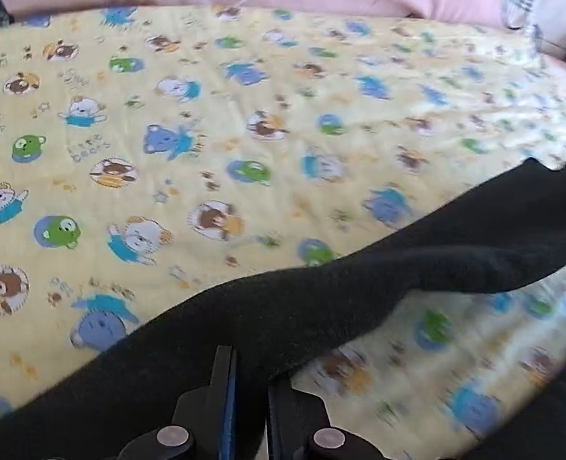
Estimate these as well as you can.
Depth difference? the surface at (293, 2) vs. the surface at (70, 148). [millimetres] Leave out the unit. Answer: 201
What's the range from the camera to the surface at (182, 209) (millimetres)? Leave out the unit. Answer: 264
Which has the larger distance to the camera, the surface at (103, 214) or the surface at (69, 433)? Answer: surface at (103, 214)
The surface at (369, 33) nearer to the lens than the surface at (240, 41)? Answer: no
